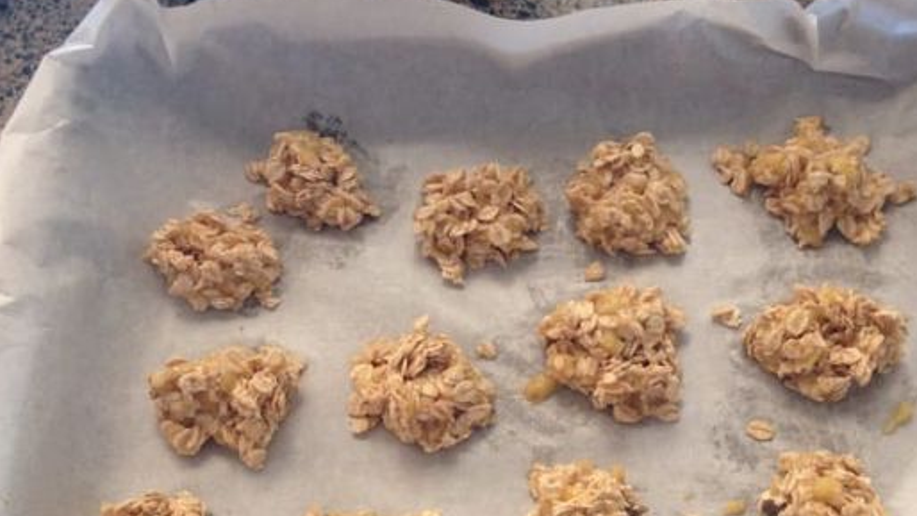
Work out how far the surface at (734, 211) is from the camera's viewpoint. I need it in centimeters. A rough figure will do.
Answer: Around 66 centimeters.
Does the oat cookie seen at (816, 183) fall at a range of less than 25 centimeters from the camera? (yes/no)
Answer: No.
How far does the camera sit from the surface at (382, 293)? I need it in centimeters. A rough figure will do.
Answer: Around 64 centimeters.
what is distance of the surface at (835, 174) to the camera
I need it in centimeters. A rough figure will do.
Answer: Around 64 centimeters.
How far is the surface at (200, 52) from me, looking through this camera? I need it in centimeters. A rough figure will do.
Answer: Around 65 centimeters.
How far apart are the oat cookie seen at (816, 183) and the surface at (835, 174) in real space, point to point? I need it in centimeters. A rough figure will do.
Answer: Around 1 centimeter.
